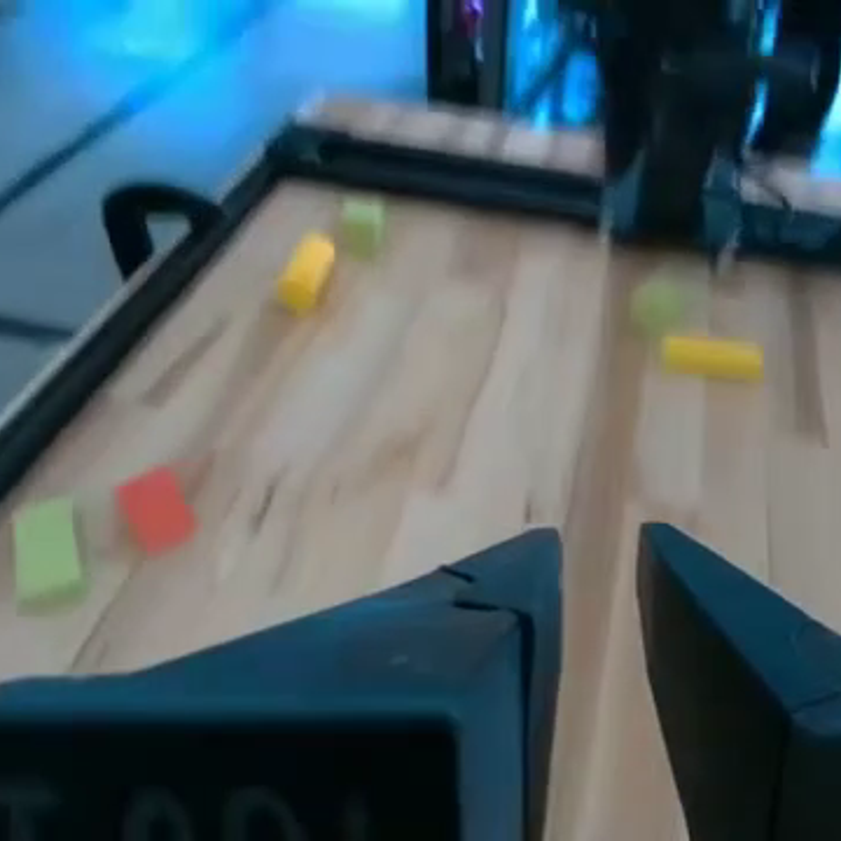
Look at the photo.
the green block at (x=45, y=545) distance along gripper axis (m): 0.260
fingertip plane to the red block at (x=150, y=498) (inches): 11.5
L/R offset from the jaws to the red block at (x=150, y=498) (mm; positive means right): -226
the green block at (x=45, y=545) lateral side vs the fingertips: left
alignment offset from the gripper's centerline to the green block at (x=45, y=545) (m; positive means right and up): -0.270, -0.141
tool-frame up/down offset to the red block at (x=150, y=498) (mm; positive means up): -128
